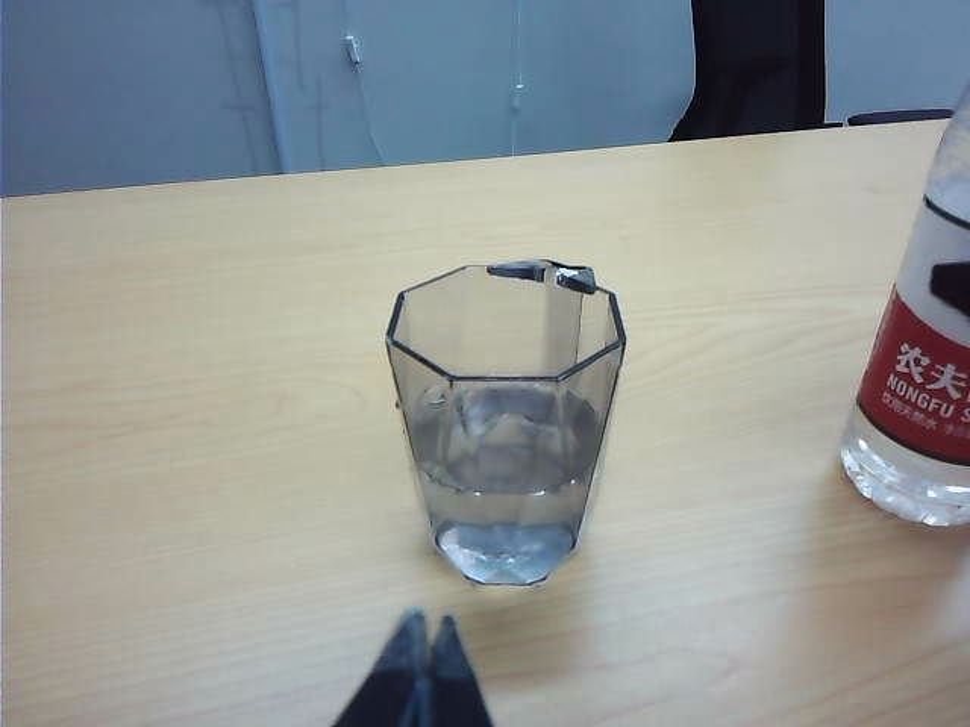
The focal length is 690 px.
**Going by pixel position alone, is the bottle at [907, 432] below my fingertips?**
no

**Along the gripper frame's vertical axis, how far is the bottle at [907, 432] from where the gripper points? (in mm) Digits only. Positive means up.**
-78

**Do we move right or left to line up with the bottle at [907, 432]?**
right

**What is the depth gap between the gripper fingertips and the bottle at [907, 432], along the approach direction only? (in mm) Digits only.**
166

